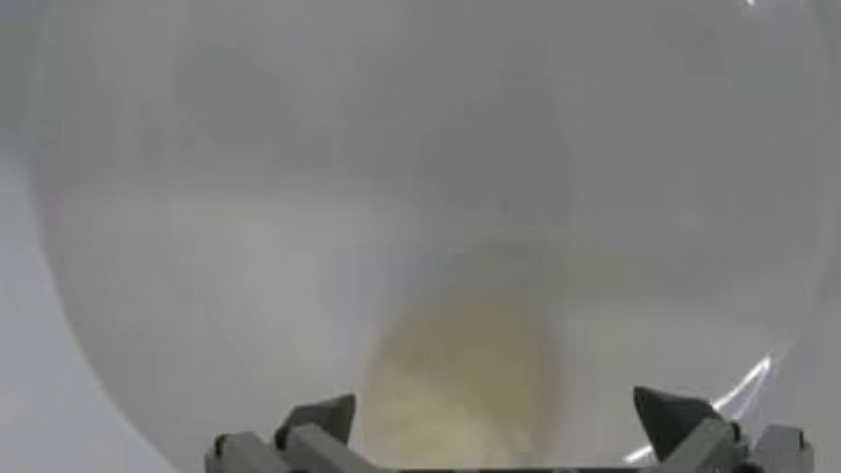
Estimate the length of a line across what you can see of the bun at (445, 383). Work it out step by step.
True size ≈ 8.1 cm
Endpoints: (364, 383), (555, 383)
Size in pixels = 555 - 364 = 191 px
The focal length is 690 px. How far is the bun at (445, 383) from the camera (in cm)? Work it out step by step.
Distance from the camera = focal length · true size / size in pixels = 690 · 8.1 / 191 = 29.3 cm
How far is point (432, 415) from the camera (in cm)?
28.9
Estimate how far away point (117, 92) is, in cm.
25.6
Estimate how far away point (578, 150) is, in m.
0.287
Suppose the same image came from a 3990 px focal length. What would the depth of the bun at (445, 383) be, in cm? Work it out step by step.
Distance from the camera = focal length · true size / size in pixels = 3990 · 8.1 / 191 = 169.2 cm
